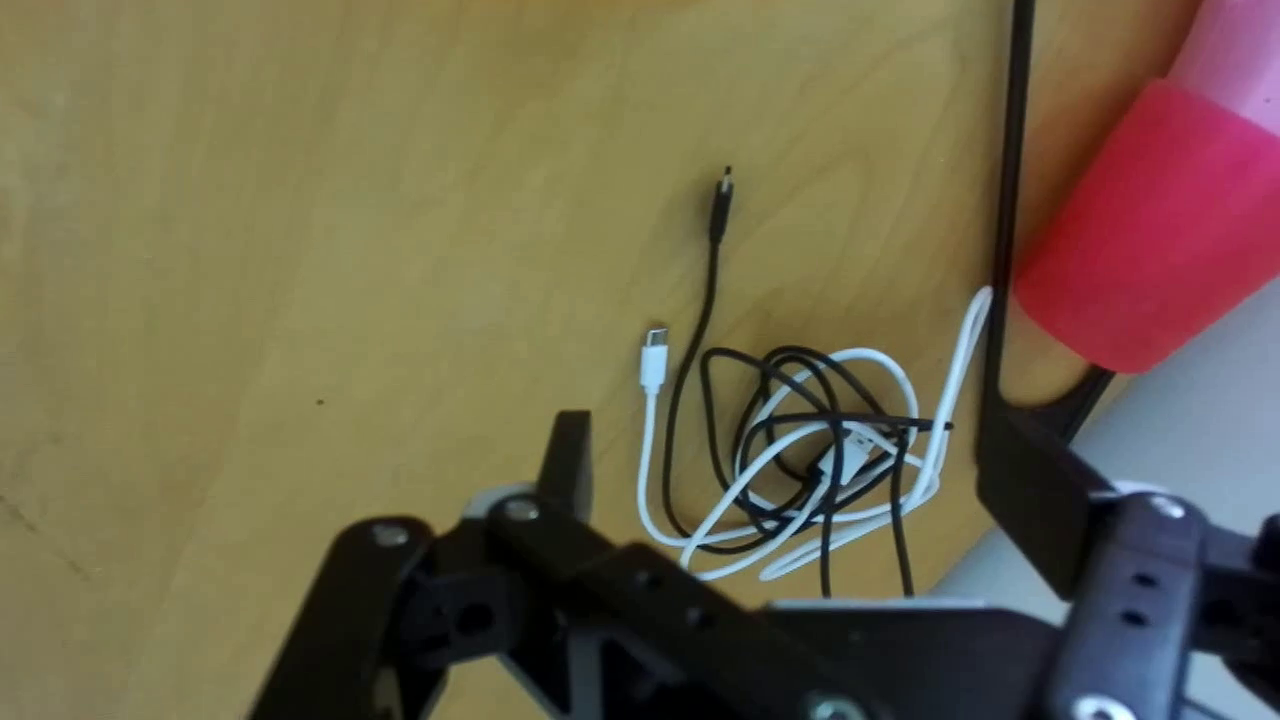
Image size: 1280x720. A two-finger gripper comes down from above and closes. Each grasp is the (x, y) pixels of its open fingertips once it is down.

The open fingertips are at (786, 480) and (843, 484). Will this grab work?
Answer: Yes

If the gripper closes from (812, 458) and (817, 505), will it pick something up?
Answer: No

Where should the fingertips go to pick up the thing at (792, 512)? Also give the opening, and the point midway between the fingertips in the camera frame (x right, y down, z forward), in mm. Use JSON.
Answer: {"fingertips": [[781, 477], [851, 475]], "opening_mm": 33, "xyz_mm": [77, 51, 327]}

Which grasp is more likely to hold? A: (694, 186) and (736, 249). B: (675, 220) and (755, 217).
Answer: B

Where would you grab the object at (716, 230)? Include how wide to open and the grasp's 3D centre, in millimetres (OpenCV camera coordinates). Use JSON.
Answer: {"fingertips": [[648, 209], [782, 208]], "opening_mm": 50, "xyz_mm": [26, -56, 265]}

